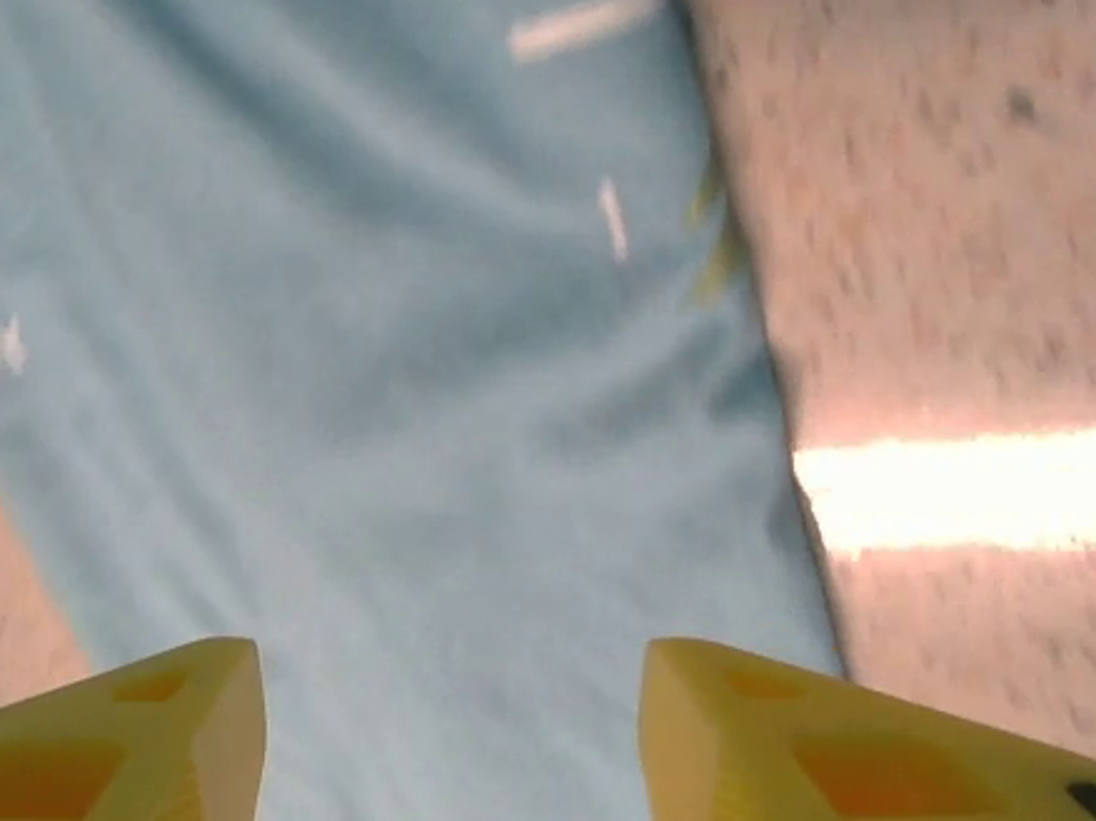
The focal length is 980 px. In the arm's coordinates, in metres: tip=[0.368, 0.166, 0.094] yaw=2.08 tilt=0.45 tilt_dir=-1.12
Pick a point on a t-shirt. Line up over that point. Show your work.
T-shirt: at (358, 338)
Where the gripper would land: (674, 326)
Offset right in the picture ≈ -0.063 m
Offset up in the picture ≈ -0.015 m
Picture right, in the arm's axes = (cos(yaw), sin(yaw)) = (cos(2.08), sin(2.08)) = (-0.487, 0.873)
Picture up, in the arm's axes = (-sin(yaw), cos(yaw)) = (-0.873, -0.487)
Move = offset right × picture right + offset up × picture up = -0.063 × (-0.487, 0.873) + (-0.015) × (-0.873, -0.487) = (0.044, -0.048) m
Goal = tip + move = (0.368, 0.166) + (0.044, -0.048) = (0.412, 0.118) m
Distance to move = √(0.044² + (-0.048)²) = 0.065 m
Lined up already (within 0.02 m)? 0.065 ≥ 0.02, so no
